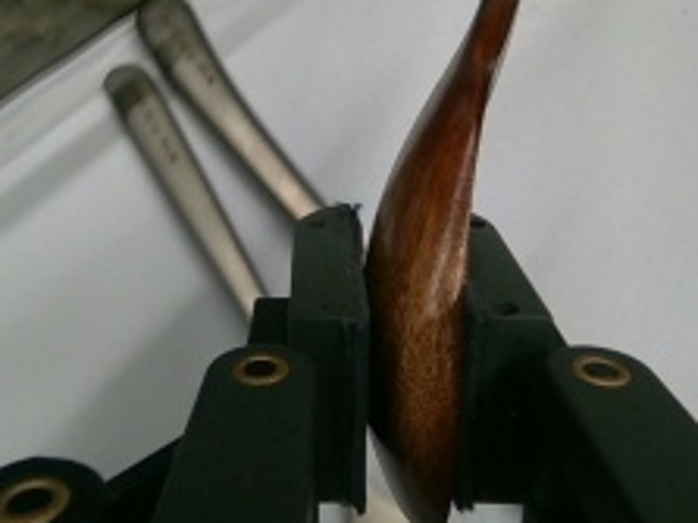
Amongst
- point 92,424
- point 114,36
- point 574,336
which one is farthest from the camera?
point 114,36

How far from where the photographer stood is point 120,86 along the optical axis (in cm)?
18.1

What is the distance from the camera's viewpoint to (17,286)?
15.5 centimetres

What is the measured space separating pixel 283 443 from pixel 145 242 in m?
0.113

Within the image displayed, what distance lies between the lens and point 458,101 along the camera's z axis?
86 mm

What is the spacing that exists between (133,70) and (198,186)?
0.044 meters

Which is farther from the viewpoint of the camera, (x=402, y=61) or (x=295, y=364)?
(x=402, y=61)

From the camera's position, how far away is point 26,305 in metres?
0.154

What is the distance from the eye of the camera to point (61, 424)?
143 mm

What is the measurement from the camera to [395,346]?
0.266 feet

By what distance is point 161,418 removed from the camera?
14.6 cm

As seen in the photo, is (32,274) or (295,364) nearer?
(295,364)

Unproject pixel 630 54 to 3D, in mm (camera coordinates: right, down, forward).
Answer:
(88, -65, 211)

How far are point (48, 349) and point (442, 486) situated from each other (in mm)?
104

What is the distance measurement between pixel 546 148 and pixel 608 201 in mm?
22

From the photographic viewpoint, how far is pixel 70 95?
0.182 metres

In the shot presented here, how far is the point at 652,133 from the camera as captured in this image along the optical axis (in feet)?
0.645

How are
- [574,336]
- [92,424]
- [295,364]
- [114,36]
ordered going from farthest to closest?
1. [114,36]
2. [574,336]
3. [92,424]
4. [295,364]

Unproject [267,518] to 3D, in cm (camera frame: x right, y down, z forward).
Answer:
(-0.6, 2.0, 5.3)

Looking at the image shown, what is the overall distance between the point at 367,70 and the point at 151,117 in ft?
0.209

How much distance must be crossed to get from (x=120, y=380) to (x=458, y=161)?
0.098m

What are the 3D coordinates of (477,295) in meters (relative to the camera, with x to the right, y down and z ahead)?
(0.015, 0.004, 0.081)

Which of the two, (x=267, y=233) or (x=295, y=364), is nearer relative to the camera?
(x=295, y=364)
